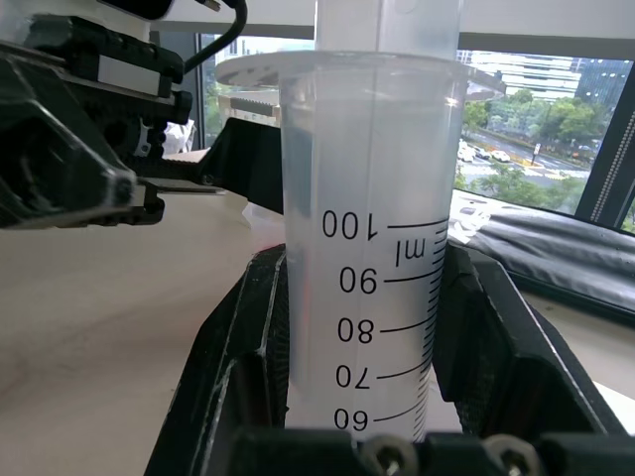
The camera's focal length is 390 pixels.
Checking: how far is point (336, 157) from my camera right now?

The camera is 7.0 centimeters from point (336, 157).

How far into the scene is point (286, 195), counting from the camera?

7.9 centimeters.

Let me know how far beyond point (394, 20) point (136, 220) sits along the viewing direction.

Roughly 6.6 centimeters.

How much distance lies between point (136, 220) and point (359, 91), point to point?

That's roughly 9.9 centimeters.

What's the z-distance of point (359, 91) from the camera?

Estimated at 6.7 centimeters.

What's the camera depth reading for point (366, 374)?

Approximately 8.0 centimeters.

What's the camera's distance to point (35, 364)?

Depth: 22.7 centimeters.

